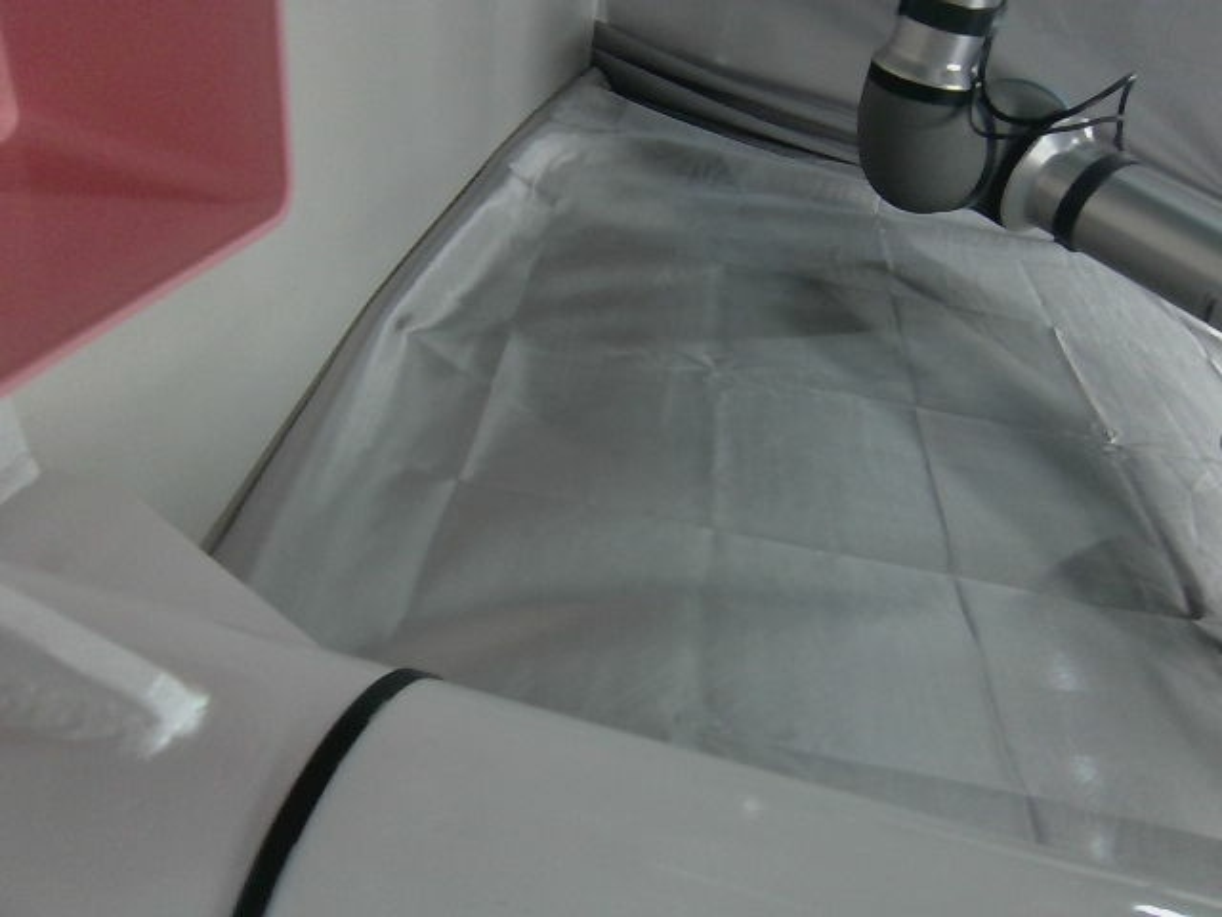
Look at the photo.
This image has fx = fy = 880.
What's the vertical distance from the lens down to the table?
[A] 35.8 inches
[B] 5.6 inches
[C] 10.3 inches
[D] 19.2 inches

[C] 10.3 inches

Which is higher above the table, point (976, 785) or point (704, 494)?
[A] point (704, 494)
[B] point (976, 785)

[B] point (976, 785)

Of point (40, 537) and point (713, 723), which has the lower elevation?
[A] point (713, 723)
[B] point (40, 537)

[B] point (40, 537)

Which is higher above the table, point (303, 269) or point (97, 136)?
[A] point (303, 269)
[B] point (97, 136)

[B] point (97, 136)

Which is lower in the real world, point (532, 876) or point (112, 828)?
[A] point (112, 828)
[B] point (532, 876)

[A] point (112, 828)

